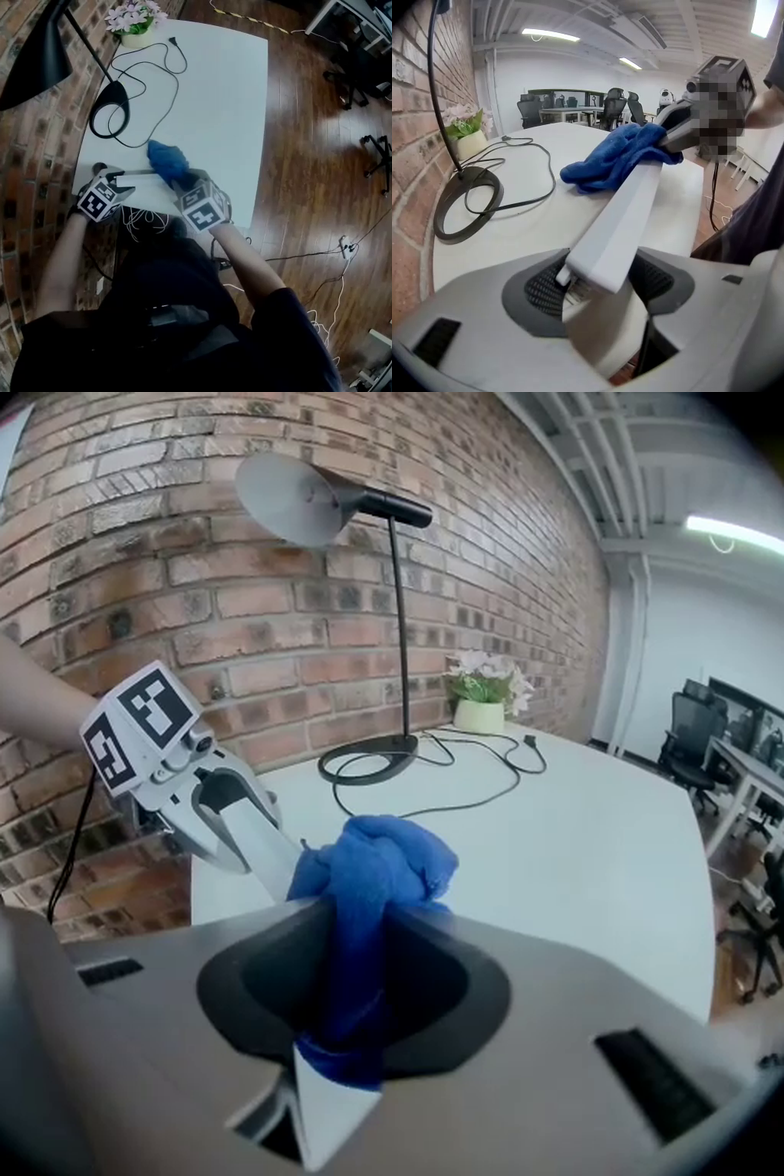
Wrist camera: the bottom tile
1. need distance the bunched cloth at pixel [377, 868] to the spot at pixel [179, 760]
Approx. 19.6 centimetres
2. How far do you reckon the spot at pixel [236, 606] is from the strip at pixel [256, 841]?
Approx. 33.4 centimetres
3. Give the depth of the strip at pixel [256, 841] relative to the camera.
Approx. 19.3 centimetres
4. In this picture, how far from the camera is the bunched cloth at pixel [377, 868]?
Approx. 10.2 centimetres
